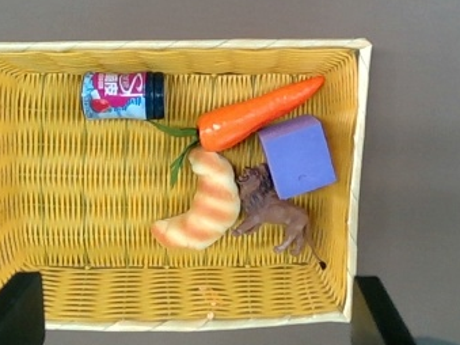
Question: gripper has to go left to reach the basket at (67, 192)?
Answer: Yes.

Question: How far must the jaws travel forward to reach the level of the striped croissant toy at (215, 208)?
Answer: Roughly 0.367 meters.

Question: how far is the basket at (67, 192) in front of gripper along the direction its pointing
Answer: Roughly 0.395 meters.

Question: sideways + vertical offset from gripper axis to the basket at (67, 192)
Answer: 0.170 meters left, then 0.090 meters down.

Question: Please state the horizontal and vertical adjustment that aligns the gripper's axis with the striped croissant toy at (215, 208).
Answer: 0.009 meters left, then 0.099 meters down.

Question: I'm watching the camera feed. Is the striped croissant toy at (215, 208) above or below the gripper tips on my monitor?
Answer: Above.

